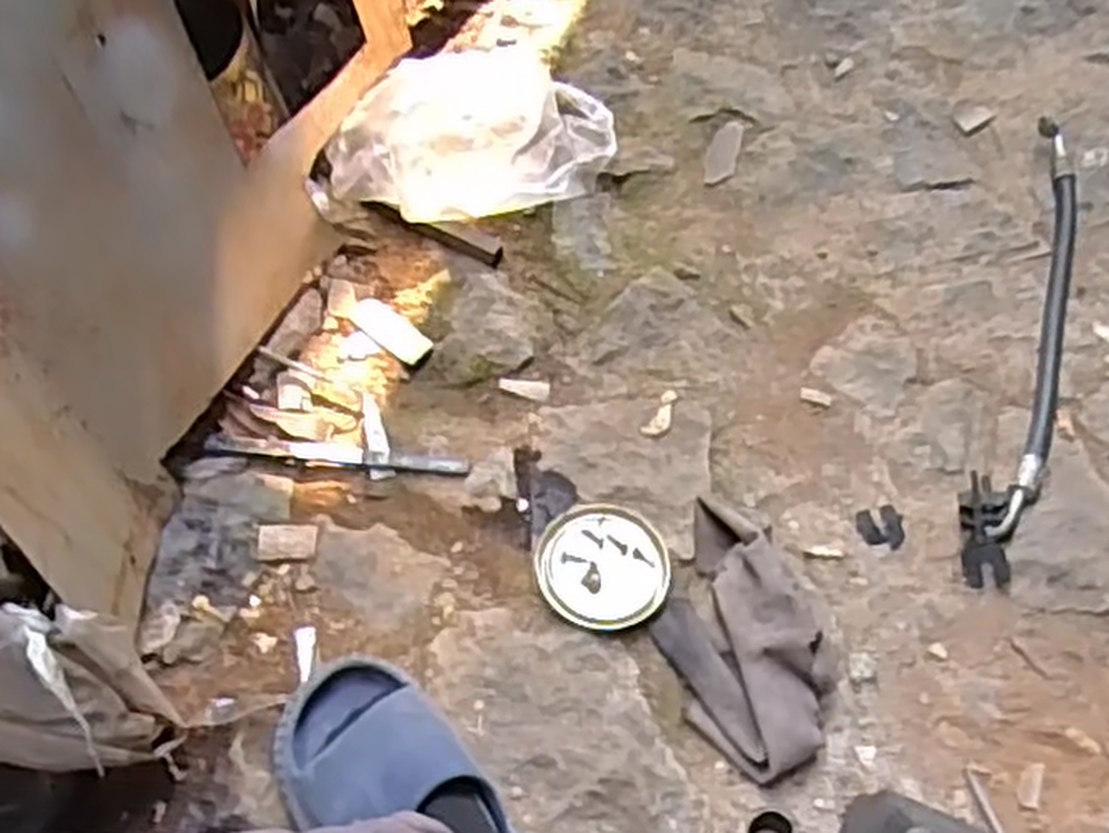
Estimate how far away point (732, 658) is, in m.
0.811
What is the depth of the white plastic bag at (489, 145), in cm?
106.2
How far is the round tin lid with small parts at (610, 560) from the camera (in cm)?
88.7
